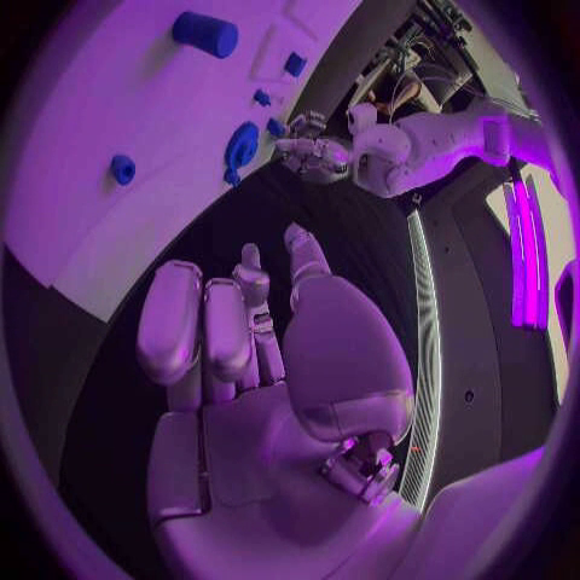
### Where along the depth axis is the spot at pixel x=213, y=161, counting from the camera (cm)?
16.0cm, roughly.

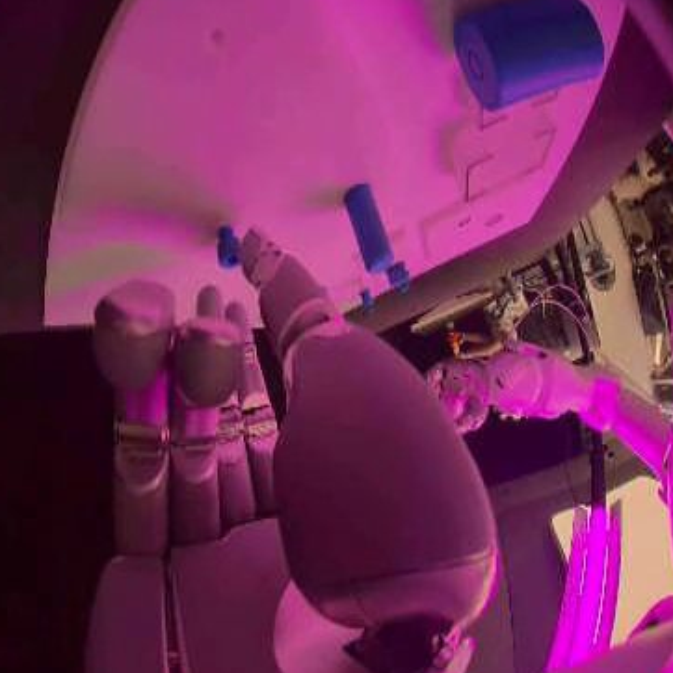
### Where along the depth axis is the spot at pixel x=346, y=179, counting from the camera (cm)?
13.0cm, roughly.

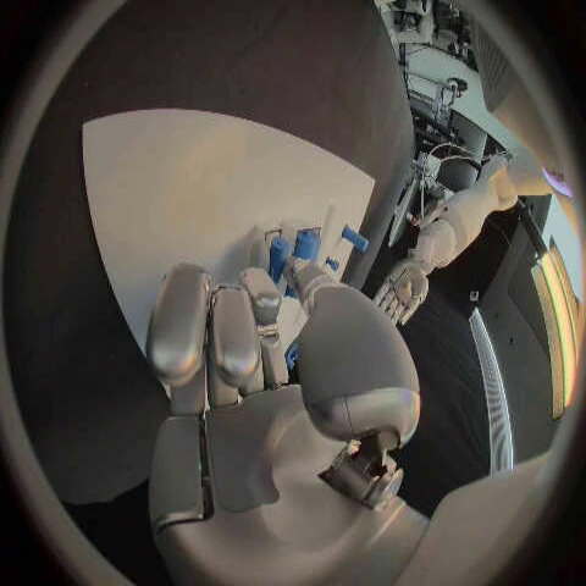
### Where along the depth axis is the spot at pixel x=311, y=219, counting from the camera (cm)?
18.6cm, roughly.

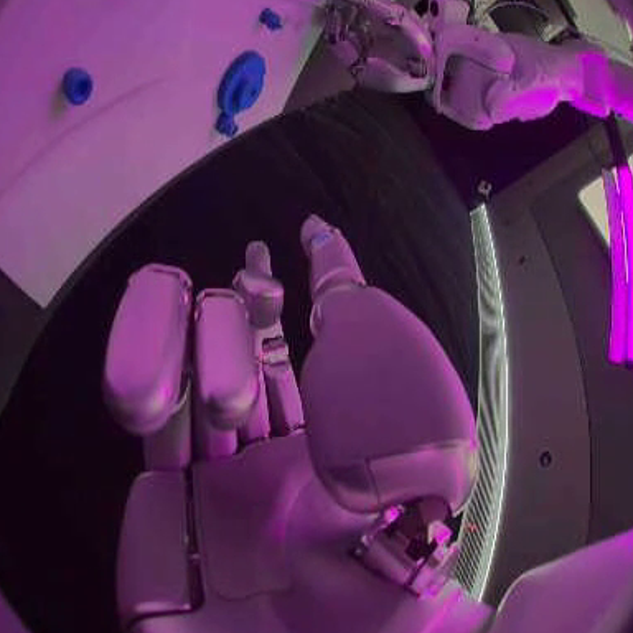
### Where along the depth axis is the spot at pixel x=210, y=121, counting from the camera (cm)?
17.4cm, roughly.

